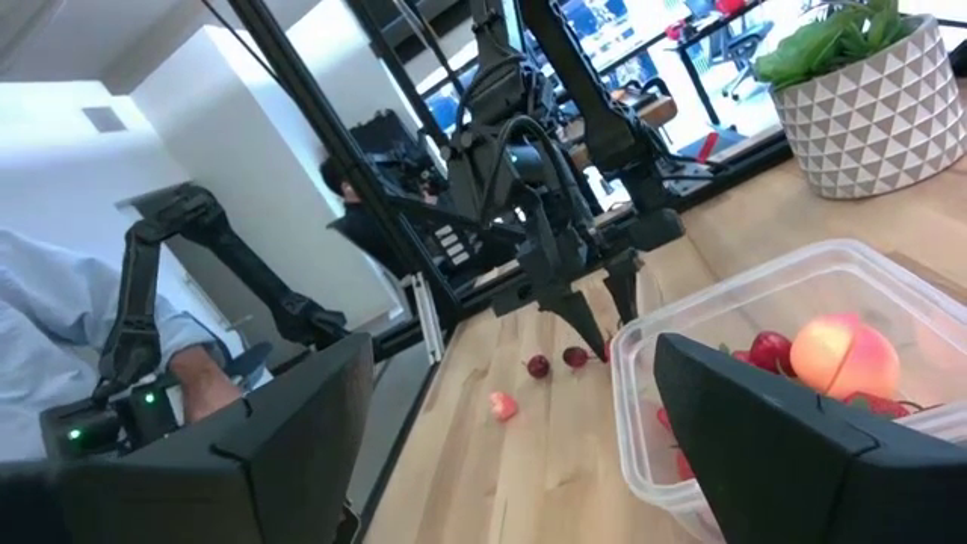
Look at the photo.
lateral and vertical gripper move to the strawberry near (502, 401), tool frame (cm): right: 1.0 / down: 23.2
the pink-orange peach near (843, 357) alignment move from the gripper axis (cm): right: 18.1 / down: 7.6
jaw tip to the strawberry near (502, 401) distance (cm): 39.0
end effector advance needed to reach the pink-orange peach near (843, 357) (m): 0.129
